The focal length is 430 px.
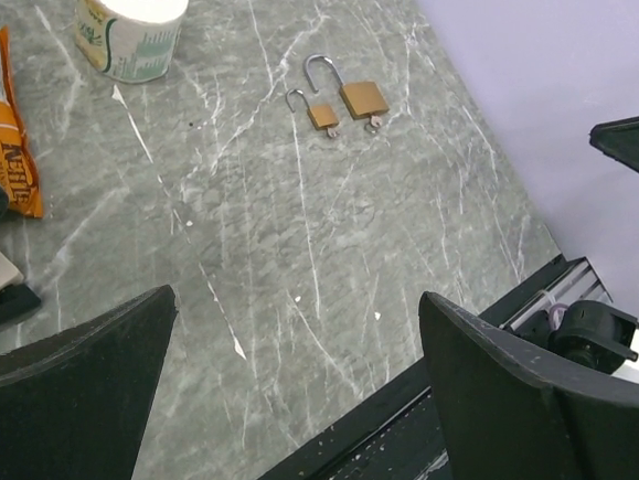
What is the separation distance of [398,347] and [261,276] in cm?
19.2

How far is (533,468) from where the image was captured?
0.237ft

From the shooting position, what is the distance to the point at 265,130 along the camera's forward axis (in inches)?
21.41

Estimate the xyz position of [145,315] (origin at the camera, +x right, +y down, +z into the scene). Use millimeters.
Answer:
(-50, 22, 123)

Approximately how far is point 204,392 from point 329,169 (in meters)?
0.315

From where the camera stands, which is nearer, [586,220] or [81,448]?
[81,448]

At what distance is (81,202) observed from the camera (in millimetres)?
408

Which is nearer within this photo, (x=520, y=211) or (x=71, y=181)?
(x=71, y=181)

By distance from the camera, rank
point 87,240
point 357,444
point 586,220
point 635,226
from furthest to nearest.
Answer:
point 586,220 > point 635,226 > point 357,444 > point 87,240

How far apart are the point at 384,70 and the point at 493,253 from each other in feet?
1.115

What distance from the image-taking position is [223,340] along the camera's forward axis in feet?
1.402

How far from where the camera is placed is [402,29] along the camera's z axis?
76.8 centimetres

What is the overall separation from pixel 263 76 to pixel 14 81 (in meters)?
0.280

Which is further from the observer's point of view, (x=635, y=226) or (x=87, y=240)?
(x=635, y=226)

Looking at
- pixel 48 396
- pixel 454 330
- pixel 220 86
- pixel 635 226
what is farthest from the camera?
pixel 635 226

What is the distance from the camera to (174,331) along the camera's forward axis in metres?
0.408

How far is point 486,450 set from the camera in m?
0.091

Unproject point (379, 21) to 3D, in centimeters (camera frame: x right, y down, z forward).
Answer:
(10.2, -37.3, 74.1)

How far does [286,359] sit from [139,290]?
16.3 centimetres

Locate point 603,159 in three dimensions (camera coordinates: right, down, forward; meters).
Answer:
(0.467, -0.133, 0.714)

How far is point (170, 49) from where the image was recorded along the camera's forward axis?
461mm

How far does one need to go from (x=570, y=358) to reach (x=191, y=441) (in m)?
0.434

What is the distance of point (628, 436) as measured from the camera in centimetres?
5.1
